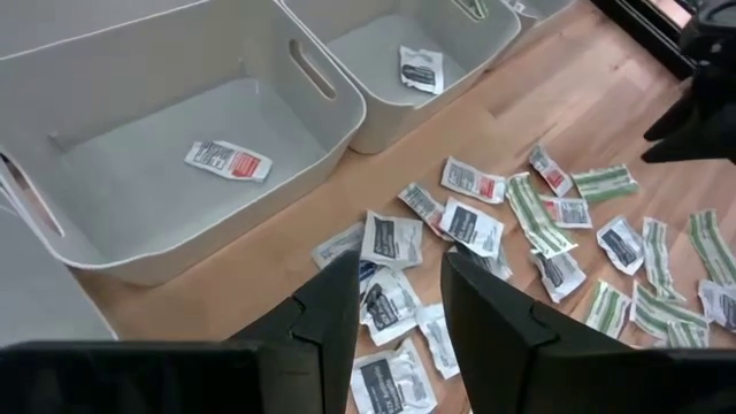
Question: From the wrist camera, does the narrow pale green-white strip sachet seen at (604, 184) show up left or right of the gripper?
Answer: right

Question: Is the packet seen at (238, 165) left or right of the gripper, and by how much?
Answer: left: 11.6 centimeters

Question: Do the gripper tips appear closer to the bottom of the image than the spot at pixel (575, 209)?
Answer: yes

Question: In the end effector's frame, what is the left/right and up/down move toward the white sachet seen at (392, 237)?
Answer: right: 0.7 centimeters; down: 6.9 centimeters

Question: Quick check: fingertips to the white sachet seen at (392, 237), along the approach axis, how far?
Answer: 18.2 centimeters

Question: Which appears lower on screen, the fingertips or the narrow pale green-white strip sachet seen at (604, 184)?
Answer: the fingertips

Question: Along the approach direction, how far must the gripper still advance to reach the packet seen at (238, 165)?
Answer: 19.3 centimeters

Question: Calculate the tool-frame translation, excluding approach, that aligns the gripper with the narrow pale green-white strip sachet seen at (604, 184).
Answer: right: 24.2 centimeters; down: 5.5 centimeters

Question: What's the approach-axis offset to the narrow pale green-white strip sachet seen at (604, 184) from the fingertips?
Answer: 29.1 centimeters

